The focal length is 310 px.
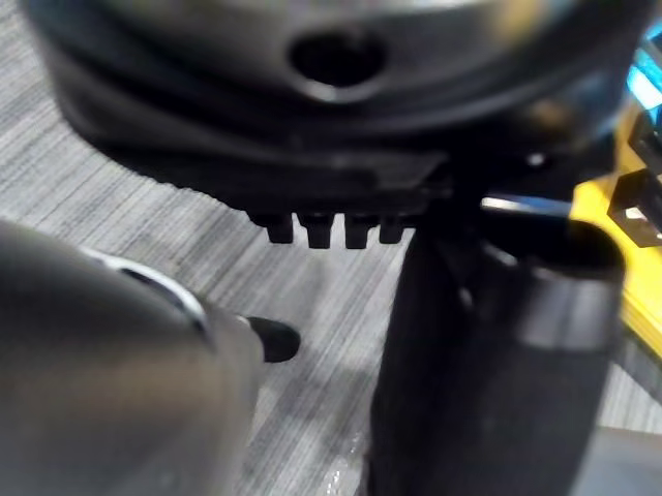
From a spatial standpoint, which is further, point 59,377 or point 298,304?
point 298,304

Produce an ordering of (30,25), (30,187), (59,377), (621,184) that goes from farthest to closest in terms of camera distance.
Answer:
(621,184), (30,187), (59,377), (30,25)

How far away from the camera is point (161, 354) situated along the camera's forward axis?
0.10 metres

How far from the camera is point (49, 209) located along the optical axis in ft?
1.60

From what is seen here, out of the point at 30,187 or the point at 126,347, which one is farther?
the point at 30,187

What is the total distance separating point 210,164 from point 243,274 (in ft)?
1.73

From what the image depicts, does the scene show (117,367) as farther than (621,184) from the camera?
No

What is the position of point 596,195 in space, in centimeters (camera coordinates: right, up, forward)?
(48.4, 13.1, 59.4)

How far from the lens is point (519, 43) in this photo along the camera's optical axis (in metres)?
0.04

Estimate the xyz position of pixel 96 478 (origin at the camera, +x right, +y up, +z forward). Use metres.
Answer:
(-0.062, -0.054, 0.075)

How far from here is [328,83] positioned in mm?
40

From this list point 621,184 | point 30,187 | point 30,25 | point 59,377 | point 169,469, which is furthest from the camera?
point 621,184

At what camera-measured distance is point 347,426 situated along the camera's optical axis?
57.6 centimetres

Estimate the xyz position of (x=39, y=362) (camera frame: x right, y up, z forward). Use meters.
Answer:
(-0.065, -0.021, 0.065)

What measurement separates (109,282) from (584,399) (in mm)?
116

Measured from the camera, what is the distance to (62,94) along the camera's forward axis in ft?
0.14

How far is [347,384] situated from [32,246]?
56.4 centimetres

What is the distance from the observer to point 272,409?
536 mm

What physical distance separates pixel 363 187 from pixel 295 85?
1.9cm

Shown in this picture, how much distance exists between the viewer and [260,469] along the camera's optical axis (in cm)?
51.8

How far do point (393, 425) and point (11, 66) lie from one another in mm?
804

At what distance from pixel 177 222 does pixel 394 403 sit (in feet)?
1.86

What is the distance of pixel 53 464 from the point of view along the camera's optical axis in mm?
65
